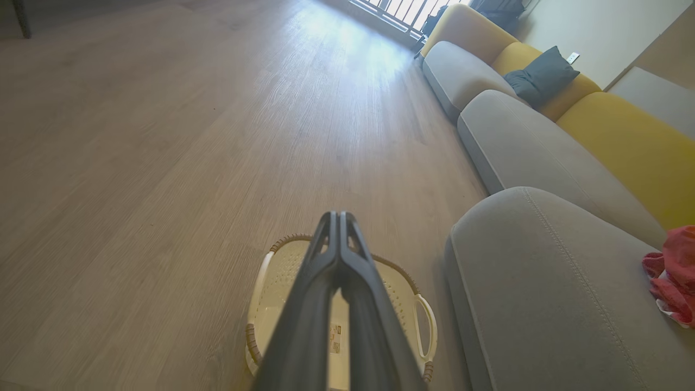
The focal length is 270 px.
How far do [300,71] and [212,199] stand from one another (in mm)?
953

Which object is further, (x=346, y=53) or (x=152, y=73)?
(x=346, y=53)

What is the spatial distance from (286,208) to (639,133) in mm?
1659

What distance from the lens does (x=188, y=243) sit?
536 mm

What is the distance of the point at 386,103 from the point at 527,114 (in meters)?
0.731

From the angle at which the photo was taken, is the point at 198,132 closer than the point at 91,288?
No

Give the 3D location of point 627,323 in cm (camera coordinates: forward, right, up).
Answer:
(37.0, 42.0, -20.3)

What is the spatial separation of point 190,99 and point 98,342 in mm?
704

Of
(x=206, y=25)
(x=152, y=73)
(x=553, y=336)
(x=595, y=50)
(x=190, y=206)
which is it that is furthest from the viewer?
(x=595, y=50)

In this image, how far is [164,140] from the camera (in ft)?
2.264

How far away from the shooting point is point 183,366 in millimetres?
400

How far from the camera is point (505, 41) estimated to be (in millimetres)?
2324

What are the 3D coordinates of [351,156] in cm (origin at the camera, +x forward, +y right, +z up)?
(101.0, 2.2, 11.7)

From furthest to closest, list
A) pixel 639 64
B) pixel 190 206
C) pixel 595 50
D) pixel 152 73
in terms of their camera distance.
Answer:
pixel 595 50 → pixel 639 64 → pixel 152 73 → pixel 190 206

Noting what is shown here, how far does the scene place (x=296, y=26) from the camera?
1844 millimetres

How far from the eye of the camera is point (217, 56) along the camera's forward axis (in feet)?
3.622

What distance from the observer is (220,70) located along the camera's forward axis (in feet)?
3.415

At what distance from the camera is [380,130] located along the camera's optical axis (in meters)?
1.271

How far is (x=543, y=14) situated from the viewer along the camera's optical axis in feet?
8.120

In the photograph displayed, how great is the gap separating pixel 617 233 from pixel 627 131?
1.098m

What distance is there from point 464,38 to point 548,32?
2.532 ft

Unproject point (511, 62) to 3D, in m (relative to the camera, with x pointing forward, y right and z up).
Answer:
(2.193, 1.388, 1.048)

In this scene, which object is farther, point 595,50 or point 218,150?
point 595,50
